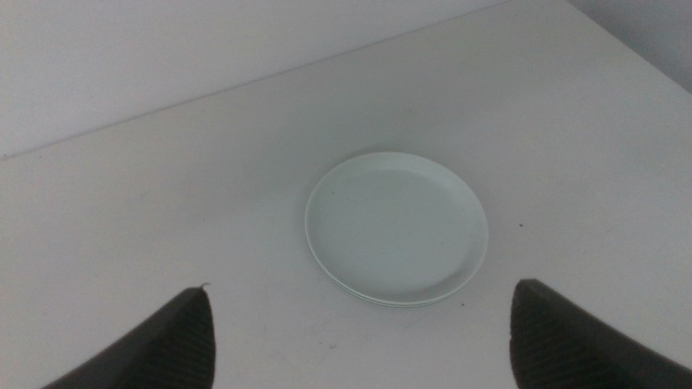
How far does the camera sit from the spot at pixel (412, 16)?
The spot at pixel (412, 16) sits about 711 millimetres away.

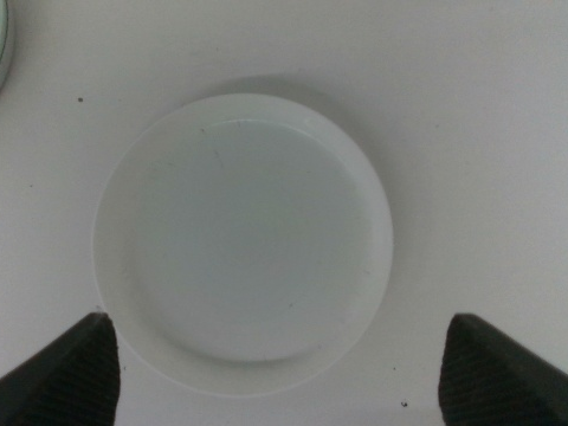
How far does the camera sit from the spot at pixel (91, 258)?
The spot at pixel (91, 258) sits about 325 millimetres away.

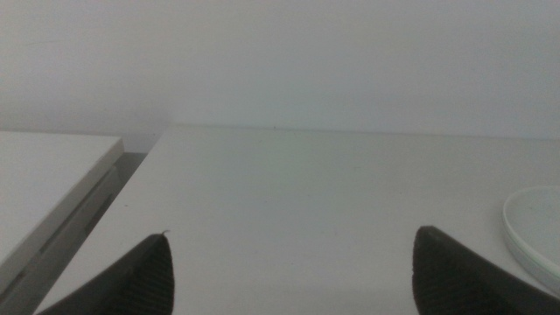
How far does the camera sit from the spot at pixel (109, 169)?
The spot at pixel (109, 169) sits about 568 millimetres away.

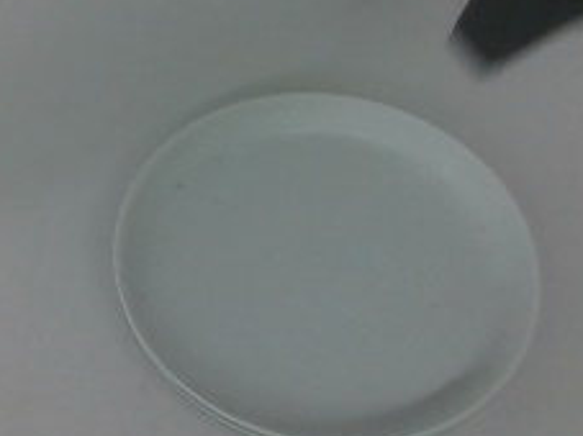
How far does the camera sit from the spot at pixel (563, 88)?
The spot at pixel (563, 88) sits about 621 millimetres away.

